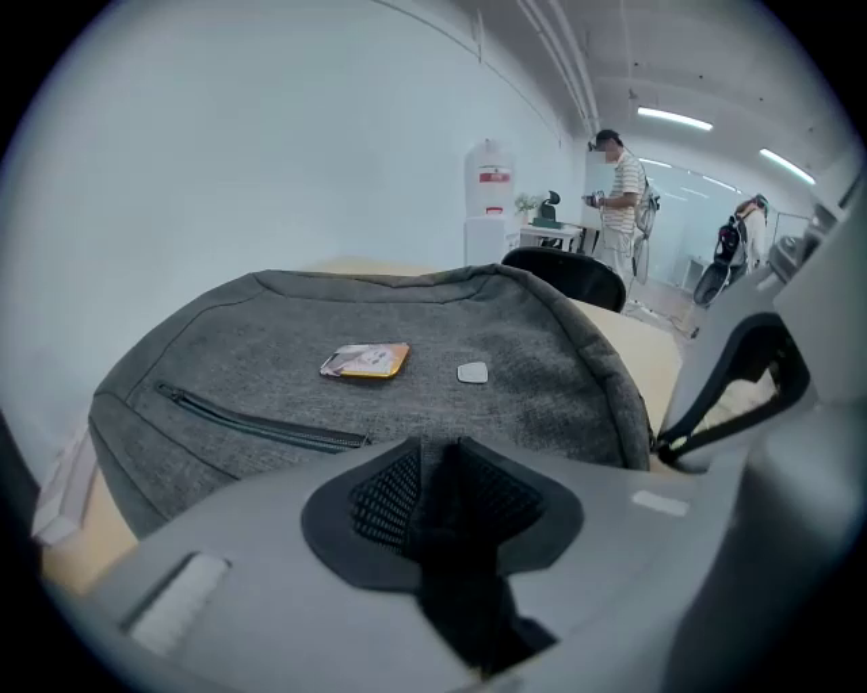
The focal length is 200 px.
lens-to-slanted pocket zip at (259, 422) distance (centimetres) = 8.5
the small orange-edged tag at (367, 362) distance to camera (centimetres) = 14.3
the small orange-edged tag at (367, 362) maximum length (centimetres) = 5.6
